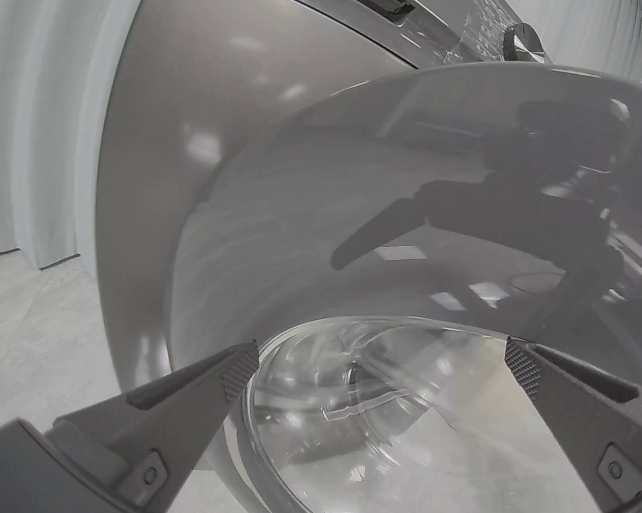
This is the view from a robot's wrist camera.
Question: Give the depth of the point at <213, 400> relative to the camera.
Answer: about 7.9cm

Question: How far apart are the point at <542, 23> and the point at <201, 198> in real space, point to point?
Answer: about 137.5cm

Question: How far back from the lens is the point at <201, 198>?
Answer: about 18.2cm

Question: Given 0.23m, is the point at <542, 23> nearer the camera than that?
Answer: no

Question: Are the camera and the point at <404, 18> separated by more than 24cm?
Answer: no

